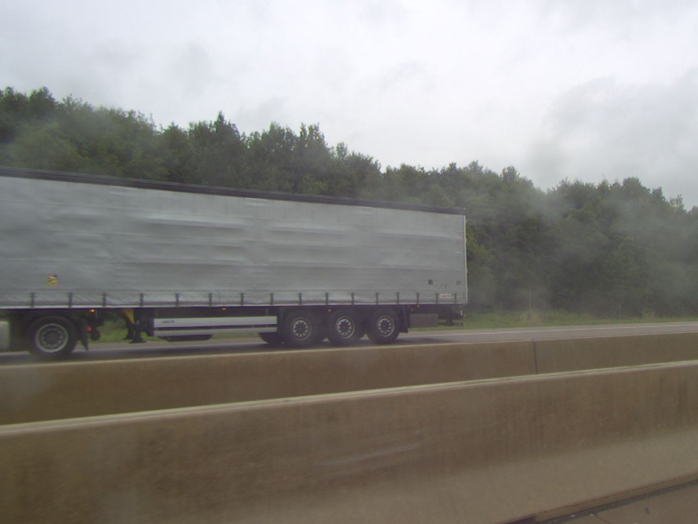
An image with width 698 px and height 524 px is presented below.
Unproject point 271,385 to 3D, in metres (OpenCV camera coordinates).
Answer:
(-0.68, 1.06, 5.15)

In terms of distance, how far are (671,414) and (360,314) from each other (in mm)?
12192

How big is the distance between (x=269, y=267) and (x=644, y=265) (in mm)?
57444

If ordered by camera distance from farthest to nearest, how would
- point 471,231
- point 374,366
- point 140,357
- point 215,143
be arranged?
point 215,143, point 471,231, point 374,366, point 140,357

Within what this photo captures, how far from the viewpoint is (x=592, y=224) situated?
61.3 m

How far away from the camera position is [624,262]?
58.8 m

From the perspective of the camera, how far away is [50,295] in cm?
1301

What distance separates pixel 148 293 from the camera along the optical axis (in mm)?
13924

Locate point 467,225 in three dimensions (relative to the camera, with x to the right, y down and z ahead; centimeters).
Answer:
(393, -116, 1857)

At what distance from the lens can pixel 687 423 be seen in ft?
14.1

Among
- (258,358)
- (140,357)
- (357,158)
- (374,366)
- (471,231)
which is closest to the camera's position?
(140,357)

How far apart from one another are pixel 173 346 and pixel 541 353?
4.18 meters

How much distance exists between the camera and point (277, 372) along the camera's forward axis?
5.21 m

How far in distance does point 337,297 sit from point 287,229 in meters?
2.30

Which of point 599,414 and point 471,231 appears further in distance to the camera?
point 471,231

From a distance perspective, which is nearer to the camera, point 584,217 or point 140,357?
point 140,357

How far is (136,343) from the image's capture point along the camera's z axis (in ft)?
15.7

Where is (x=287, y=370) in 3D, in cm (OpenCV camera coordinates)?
(-55, 95, 524)

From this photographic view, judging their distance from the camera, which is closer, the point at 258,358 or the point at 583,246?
the point at 258,358

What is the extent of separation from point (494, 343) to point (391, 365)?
1.36m

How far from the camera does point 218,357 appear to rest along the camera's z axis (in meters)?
4.98

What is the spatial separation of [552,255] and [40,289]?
194 ft

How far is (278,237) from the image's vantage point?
1549cm
